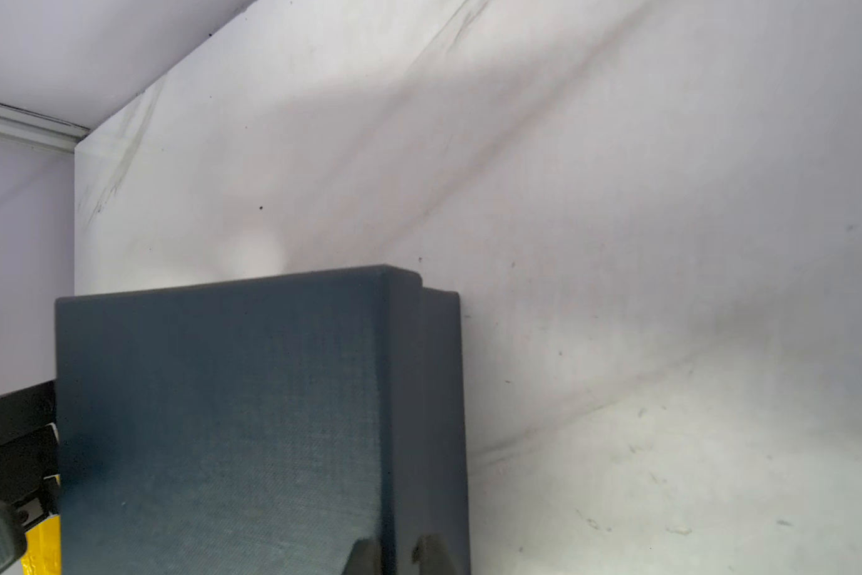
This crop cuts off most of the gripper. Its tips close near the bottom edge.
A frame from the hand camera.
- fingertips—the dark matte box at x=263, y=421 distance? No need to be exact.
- 46 millimeters
